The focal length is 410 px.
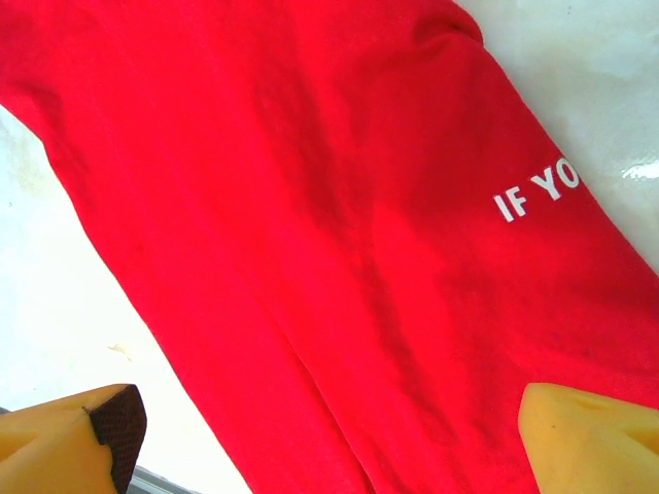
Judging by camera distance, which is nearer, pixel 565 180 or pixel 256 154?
pixel 565 180

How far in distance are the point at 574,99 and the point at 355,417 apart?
0.14 metres

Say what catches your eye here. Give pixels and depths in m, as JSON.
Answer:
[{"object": "bright red cloth t-shirt", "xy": [309, 268], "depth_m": 0.164}]

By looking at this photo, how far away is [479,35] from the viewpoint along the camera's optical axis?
122 millimetres

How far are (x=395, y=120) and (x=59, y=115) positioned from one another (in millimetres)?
183

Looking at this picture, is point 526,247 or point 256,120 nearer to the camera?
point 526,247

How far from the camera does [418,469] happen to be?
16.0cm

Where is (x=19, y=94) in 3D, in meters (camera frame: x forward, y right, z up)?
(0.223, -0.173, 0.087)

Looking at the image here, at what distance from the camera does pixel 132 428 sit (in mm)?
89

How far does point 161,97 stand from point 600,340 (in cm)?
19.4

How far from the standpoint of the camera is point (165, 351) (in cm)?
21.7

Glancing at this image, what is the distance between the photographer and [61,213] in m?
0.24

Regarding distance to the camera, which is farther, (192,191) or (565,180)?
(192,191)

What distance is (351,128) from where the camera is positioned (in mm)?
140

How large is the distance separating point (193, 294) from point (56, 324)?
0.14 meters

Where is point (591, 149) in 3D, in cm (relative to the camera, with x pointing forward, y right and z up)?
(11.6, 7.6, 3.0)

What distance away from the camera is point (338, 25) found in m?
0.13

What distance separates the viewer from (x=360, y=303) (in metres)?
0.16
